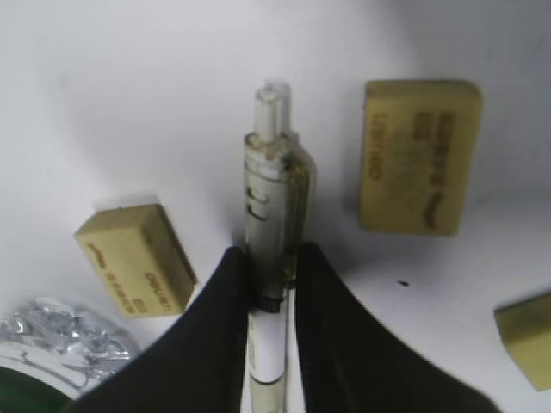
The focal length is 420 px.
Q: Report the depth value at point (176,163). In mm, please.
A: 110
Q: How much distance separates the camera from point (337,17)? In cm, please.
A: 8.5
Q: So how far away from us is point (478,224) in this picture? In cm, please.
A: 10.5
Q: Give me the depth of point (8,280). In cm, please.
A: 14.7
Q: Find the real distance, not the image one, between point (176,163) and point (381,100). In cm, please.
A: 5.6
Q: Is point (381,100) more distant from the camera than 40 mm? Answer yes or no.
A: Yes.
